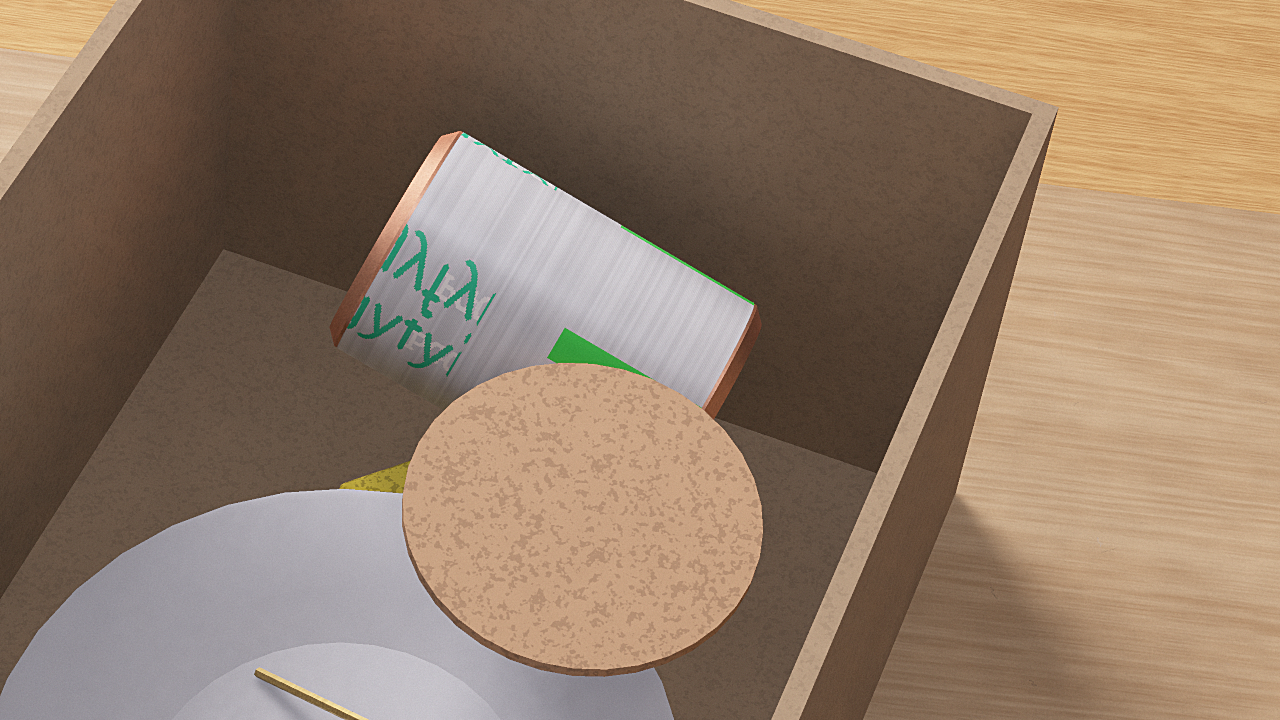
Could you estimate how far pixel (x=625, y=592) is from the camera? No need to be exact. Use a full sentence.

Pixel (x=625, y=592) has a depth from the camera of 1052 mm.

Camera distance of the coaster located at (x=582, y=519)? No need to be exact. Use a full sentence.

The coaster located at (x=582, y=519) has a depth from the camera of 1064 mm.

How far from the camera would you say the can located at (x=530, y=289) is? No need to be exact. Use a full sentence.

The estimated depth of the can located at (x=530, y=289) from the camera is 1097 mm.

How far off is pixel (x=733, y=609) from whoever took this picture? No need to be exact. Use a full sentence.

From the viewpoint of this photo, pixel (x=733, y=609) is 1054 mm away.

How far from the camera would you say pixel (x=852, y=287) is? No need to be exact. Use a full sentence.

From the viewpoint of this photo, pixel (x=852, y=287) is 1172 mm away.

